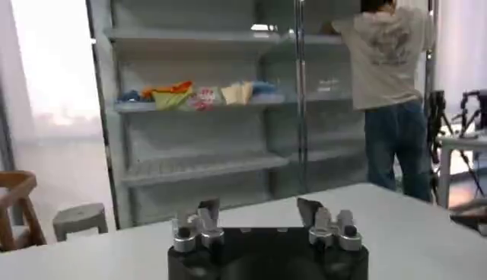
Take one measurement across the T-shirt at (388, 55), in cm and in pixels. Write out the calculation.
Physical span ≈ 51.2 cm
Endpoints: (351, 65), (432, 45)
Apparent span = √((432 − 351)² + (65 − 45)²) = 83 px
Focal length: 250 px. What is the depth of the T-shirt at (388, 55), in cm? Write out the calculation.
Depth = focal length × physical span ÷ apparent span = 250 × 51.2 ÷ 83 = 154.2 cm
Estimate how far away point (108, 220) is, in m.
1.65
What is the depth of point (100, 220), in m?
1.43
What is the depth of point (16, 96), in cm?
151.3
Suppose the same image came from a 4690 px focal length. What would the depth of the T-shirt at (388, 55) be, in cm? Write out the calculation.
Depth = focal length × physical span ÷ apparent span = 4690 × 51.2 ÷ 83 = 2893.1 cm
